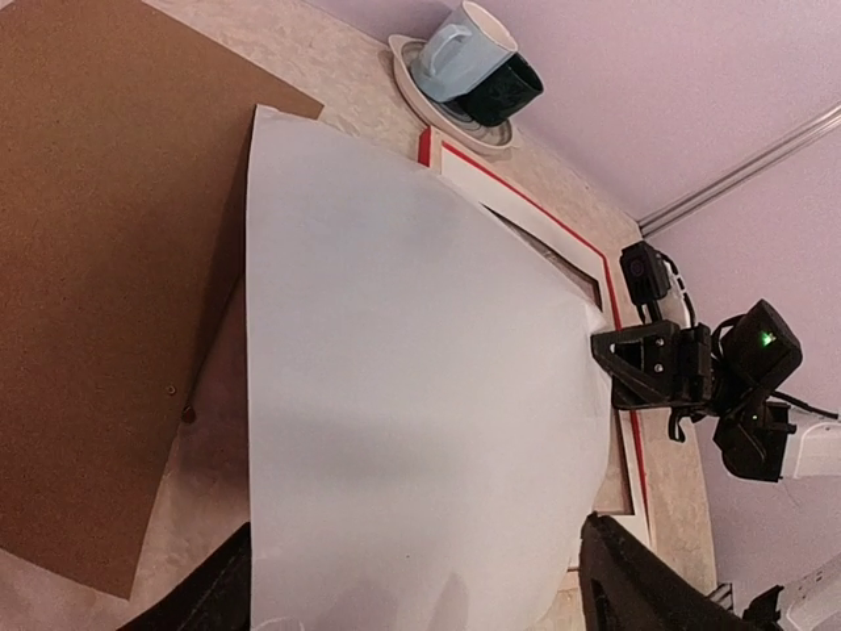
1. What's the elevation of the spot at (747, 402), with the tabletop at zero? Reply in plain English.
Its height is 17cm.
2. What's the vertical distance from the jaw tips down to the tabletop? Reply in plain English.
I'd estimate 17cm.
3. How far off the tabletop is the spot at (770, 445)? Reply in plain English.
Its height is 18cm.
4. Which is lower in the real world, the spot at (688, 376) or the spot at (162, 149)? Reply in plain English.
The spot at (162, 149) is lower.
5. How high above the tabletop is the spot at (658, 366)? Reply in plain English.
Its height is 13cm.
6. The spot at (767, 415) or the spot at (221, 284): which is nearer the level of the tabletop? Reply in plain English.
It's the spot at (221, 284).
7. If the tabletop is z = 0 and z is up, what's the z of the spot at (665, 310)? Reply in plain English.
Its height is 13cm.
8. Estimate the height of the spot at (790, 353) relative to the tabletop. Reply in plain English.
Its height is 22cm.
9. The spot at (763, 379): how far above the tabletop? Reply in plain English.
Its height is 19cm.
